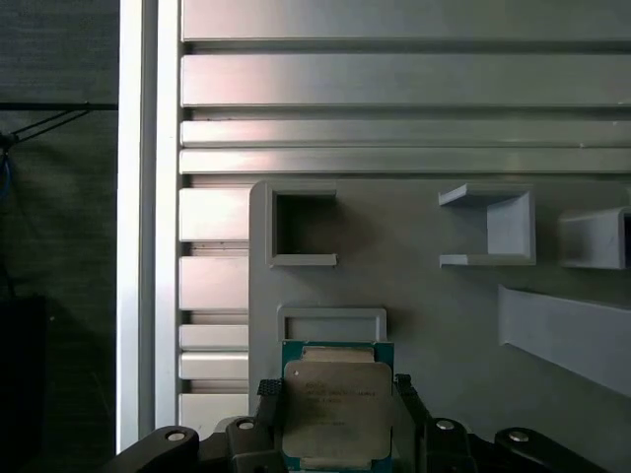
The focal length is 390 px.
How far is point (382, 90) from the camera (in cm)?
23.1
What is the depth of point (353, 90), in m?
0.231
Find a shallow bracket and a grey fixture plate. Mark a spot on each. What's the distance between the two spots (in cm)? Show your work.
Shallow bracket: at (509, 202), depth ≈ 19.7 cm
Grey fixture plate: at (388, 231), depth ≈ 22.1 cm
Gap in the image plane ≈ 5.8 cm
Depth gap = 22.1 − 19.7 = 2.4 cm
Total distance = √(gap in the image plane² + depth gap²) = √(5.8² + 2.4²) = 6.3 cm
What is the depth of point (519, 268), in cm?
22.1
